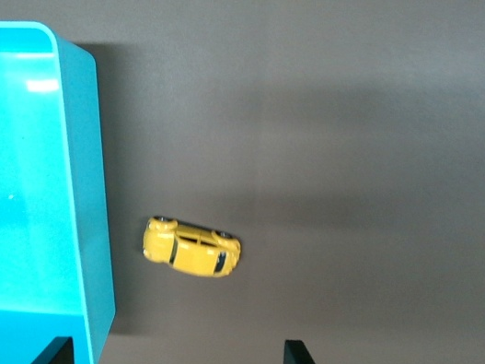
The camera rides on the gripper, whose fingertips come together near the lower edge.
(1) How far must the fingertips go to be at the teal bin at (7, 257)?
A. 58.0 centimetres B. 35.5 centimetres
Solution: B
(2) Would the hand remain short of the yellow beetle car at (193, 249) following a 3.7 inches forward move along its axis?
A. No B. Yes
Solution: B
